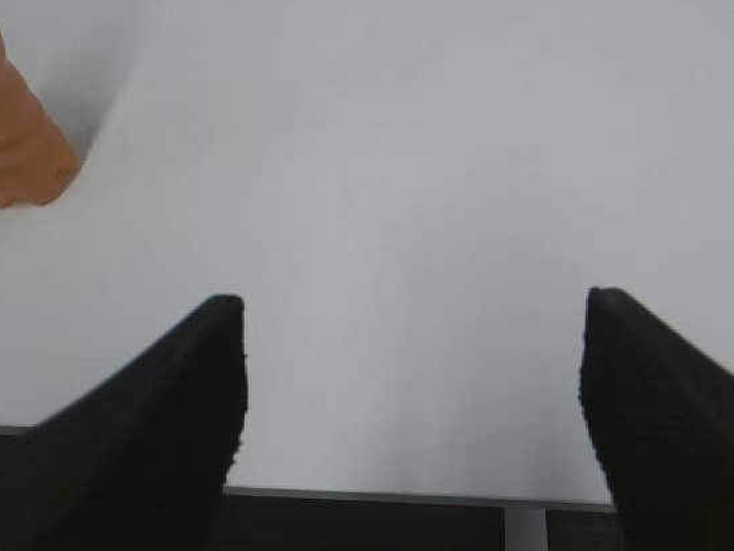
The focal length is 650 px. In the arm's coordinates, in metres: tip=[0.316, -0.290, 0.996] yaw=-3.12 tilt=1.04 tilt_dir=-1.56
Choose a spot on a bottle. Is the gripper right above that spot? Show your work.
Bottle: at (35, 157)
Spot straight below the gripper: (406, 545)
Offset right in the picture ≈ -0.225 m
Offset up in the picture ≈ 0.212 m
Picture right, in the arm's axes = (cos(yaw), sin(yaw)) = (cos(-3.12), sin(-3.12)) = (-1.000, -0.022)
Picture up, in the arm's axes = (-sin(yaw), cos(yaw)) = (0.022, -1.000)
Move = offset right × picture right + offset up × picture up = -0.225 × (-1.000, -0.022) + 0.212 × (0.022, -1.000) = (0.230, -0.207) m
Target = tip + move = (0.316, -0.290) + (0.230, -0.207) = (0.546, -0.497) m
Length of the move = √(0.230² + (-0.207)²) = 0.309 m
Lined up (within 0.02 m)? 0.309 ≥ 0.02, so no
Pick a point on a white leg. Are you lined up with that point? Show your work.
White leg: at (524, 523)
Spot straight below the gripper: (406, 545)
Offset right in the picture ≈ 0.059 m
Offset up in the picture ≈ 0.012 m
Picture right, in the arm's axes = (cos(yaw), sin(yaw)) = (cos(-3.12), sin(-3.12)) = (-1.000, -0.022)
Picture up, in the arm's axes = (-sin(yaw), cos(yaw)) = (0.022, -1.000)
Move = offset right × picture right + offset up × picture up = 0.059 × (-1.000, -0.022) + 0.012 × (0.022, -1.000) = (-0.059, -0.013) m
Target = tip + move = (0.316, -0.290) + (-0.059, -0.013) = (0.257, -0.303) m
Length of the move = √((-0.059)² + (-0.013)²) = 0.060 m
Lined up (within 0.02 m)? 0.060 ≥ 0.02, so no
